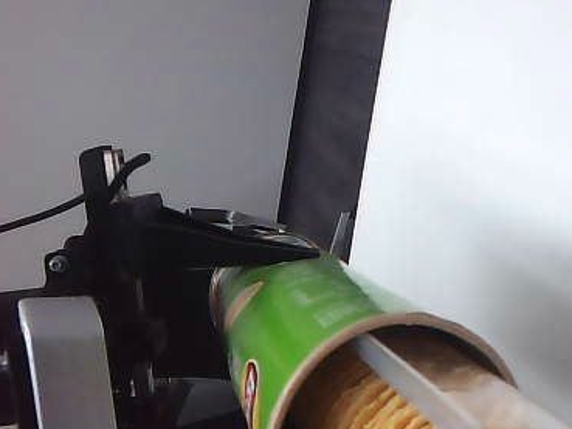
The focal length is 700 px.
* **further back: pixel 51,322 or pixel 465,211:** pixel 465,211
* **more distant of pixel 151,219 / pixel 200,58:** pixel 200,58
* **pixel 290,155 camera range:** 3.1 m
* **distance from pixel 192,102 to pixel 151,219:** 2.5 m
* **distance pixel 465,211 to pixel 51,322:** 0.3 m
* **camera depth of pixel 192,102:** 2.7 m
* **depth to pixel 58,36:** 2.5 m
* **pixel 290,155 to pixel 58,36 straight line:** 1.1 m
